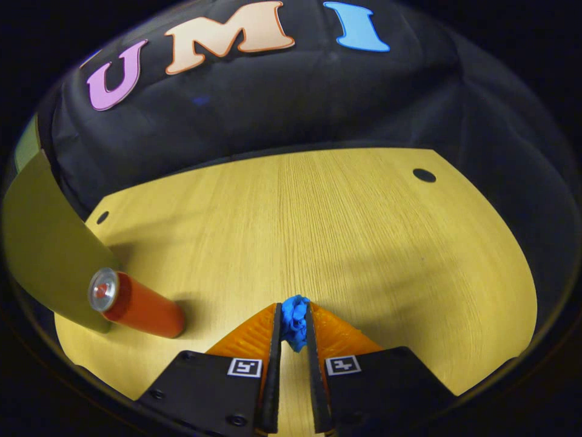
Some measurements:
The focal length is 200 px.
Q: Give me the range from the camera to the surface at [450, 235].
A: 0.197 metres
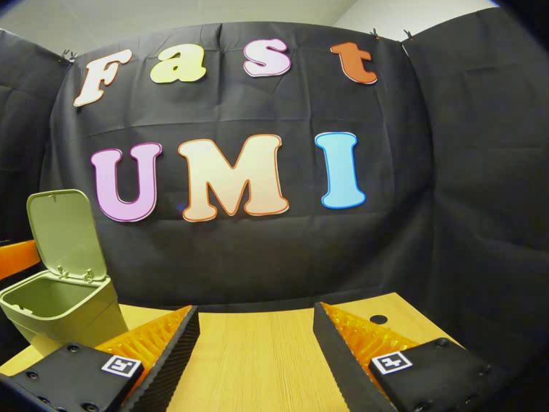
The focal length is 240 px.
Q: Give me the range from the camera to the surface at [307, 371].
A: 0.409 metres
